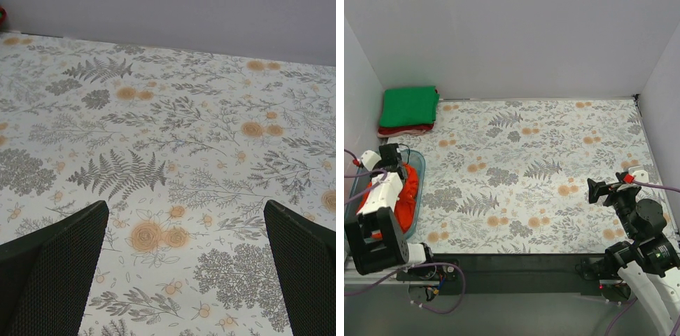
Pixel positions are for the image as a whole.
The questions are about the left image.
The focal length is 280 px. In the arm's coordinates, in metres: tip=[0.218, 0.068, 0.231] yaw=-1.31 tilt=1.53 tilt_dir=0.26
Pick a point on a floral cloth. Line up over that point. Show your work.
Floral cloth: pixel (194, 133)
Where the gripper would land: (190, 300)
Gap right in the image ≈ 0.008 m
Gap up in the image ≈ 0.276 m
Image right, in the arm's axes = (cos(yaw), sin(yaw)) = (cos(-1.31), sin(-1.31)) = (0.258, -0.966)
Image up, in the arm's axes = (-sin(yaw), cos(yaw)) = (0.966, 0.258)
Move = gap right × image right + gap up × image up = 0.008 × (0.258, -0.966) + 0.276 × (0.966, 0.258) = (0.269, 0.063) m
Target = tip + move = (0.218, 0.068) + (0.269, 0.063) = (0.487, 0.131) m
Length of the move = √(0.269² + 0.063²) = 0.276 m
Already lined up (within 0.02 m)? 0.276 ≥ 0.02, so no
